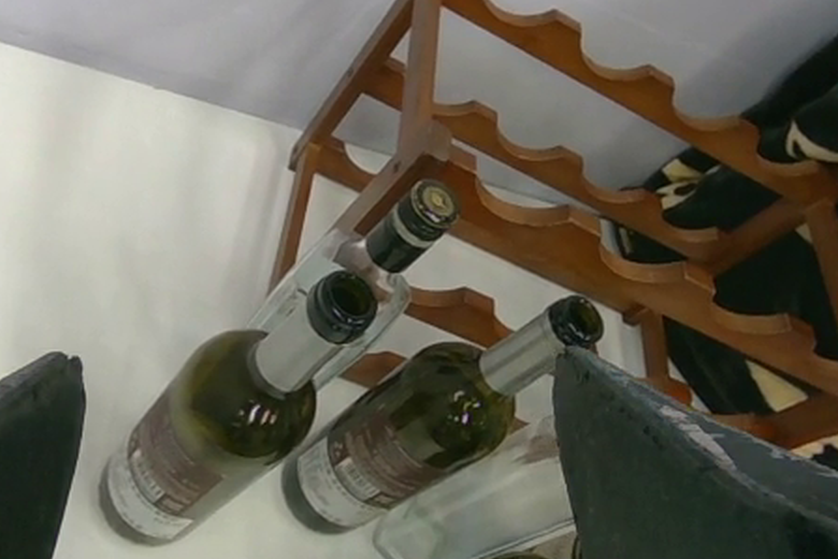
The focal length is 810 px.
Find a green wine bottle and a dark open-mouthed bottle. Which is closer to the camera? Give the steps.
Green wine bottle: pixel (431, 419), depth ≈ 46.8 cm
Dark open-mouthed bottle: pixel (227, 421), depth ≈ 39.5 cm
Compare the depths: 39.5 < 46.8
Closer to the camera: dark open-mouthed bottle
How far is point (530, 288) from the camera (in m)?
0.851
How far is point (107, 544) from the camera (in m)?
0.524
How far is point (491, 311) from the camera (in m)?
0.589
